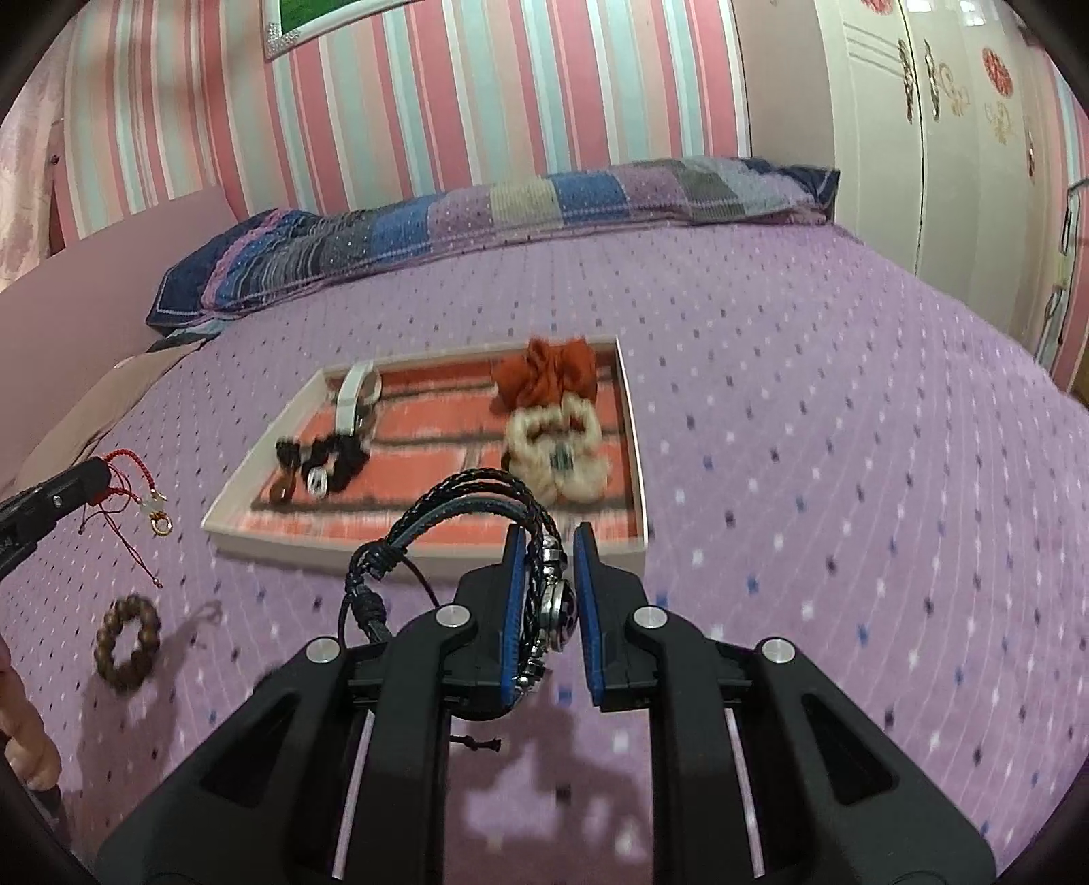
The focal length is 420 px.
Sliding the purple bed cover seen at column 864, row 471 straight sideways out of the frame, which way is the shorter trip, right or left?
right
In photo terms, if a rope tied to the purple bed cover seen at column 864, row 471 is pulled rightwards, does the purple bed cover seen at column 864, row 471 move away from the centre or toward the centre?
away from the centre
